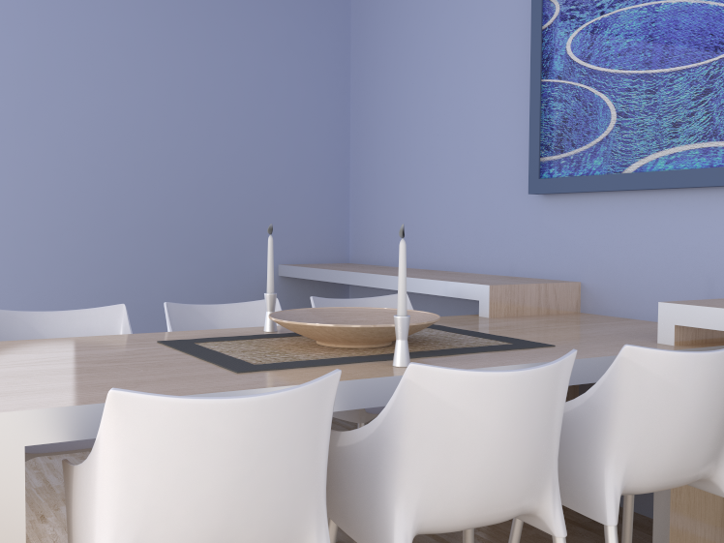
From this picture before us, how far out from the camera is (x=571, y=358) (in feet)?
6.20

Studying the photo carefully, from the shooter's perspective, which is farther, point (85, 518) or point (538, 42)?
point (538, 42)

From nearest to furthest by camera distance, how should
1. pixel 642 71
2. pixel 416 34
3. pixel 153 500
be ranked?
pixel 153 500 → pixel 642 71 → pixel 416 34

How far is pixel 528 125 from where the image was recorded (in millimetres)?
3704

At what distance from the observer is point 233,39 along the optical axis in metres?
4.59

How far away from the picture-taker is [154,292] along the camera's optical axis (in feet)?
14.5

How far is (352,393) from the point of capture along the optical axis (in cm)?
191

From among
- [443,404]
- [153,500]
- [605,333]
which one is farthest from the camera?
[605,333]

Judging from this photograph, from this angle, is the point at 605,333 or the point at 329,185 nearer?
the point at 605,333

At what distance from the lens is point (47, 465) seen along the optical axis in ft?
12.2

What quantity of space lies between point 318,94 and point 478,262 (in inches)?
59.5

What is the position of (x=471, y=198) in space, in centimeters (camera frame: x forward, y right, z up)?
(404, 51, 34)

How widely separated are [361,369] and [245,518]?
24.3 inches

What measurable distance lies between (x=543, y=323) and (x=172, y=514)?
1.89 metres

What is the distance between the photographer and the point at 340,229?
4.98 metres

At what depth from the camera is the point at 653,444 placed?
2061 mm

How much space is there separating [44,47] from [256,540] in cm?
328

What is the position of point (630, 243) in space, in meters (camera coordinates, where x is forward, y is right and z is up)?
(3.25, 0.99, 0.10)

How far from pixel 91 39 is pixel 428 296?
2119mm

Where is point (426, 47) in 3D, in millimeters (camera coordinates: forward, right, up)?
(4325, 321, 1121)

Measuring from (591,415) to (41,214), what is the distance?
118 inches

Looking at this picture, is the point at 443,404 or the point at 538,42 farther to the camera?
the point at 538,42

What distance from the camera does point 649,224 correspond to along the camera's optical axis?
3.17 meters
